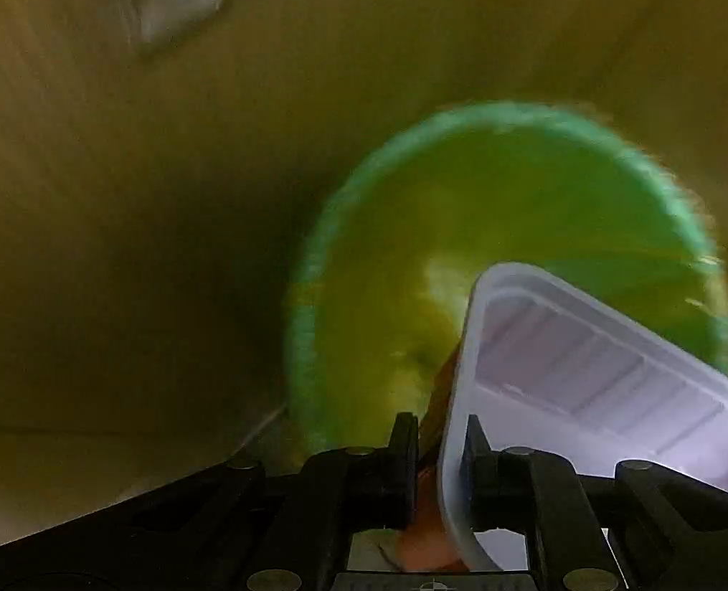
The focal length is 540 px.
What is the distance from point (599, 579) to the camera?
0.187ft

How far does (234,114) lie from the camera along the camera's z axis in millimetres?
176

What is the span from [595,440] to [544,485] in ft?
0.357

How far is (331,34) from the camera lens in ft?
0.577

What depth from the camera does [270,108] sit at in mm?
189

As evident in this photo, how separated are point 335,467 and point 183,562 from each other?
0.038 meters

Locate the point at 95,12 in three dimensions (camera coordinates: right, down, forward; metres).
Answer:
(-0.063, -0.063, 0.099)

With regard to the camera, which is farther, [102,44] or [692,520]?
[102,44]

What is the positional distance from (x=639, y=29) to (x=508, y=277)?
0.277 metres

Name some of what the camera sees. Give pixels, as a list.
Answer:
- white plastic tub (610, 397)
- green bin (501, 224)

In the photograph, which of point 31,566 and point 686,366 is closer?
point 31,566

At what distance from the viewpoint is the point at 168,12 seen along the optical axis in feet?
0.383

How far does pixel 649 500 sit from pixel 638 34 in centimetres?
34.9

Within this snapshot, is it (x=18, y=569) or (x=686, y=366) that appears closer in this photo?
(x=18, y=569)

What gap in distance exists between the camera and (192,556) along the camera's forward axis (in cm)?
6.6

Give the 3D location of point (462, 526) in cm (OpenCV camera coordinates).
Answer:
(1.9, 4.8, 10.3)

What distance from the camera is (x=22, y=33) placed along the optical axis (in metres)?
0.087

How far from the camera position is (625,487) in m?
0.081
